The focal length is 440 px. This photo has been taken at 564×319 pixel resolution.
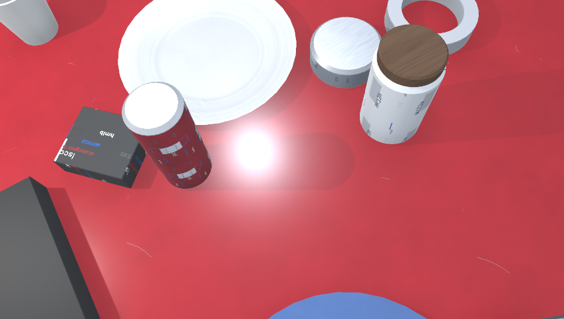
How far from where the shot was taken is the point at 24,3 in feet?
1.666

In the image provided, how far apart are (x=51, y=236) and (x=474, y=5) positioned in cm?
54.5

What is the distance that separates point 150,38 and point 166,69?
1.96 inches

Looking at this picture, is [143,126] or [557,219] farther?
[557,219]

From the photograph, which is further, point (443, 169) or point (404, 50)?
point (443, 169)

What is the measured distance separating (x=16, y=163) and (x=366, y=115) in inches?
15.74

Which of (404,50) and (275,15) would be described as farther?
(275,15)

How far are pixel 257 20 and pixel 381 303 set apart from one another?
37.0cm

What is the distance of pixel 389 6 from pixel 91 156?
0.393m

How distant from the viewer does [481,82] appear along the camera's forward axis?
519 millimetres

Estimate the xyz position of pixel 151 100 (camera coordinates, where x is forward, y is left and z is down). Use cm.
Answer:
(36.9, 11.0, -5.0)

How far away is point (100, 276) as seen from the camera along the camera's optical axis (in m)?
0.443

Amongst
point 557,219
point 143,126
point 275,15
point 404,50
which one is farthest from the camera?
point 275,15

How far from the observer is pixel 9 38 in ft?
1.899

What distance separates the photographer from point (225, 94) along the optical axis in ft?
1.716

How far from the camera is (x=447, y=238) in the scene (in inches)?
17.46

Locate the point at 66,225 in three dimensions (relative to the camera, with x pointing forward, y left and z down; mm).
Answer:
(467, 231, 71)

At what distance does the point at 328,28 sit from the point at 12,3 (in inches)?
14.31

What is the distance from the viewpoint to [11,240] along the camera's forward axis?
0.427 meters

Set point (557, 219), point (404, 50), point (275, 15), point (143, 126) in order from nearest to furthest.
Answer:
point (143, 126) → point (404, 50) → point (557, 219) → point (275, 15)

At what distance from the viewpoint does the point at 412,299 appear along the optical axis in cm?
42.1

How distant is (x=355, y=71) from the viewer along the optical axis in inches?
19.43

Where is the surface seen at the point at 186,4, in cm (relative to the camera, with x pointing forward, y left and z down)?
(57.4, 12.6, -20.4)
